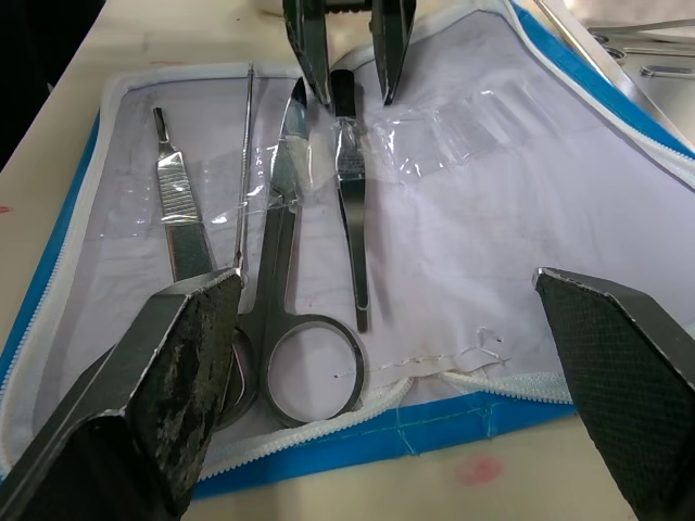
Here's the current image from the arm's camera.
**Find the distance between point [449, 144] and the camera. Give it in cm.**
13.3 centimeters

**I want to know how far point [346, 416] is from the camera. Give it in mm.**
85 millimeters

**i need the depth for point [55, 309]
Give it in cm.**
9.8 centimeters

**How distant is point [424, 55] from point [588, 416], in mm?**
138 millimeters

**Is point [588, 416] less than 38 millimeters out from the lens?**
no

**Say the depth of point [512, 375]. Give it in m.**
0.087 meters

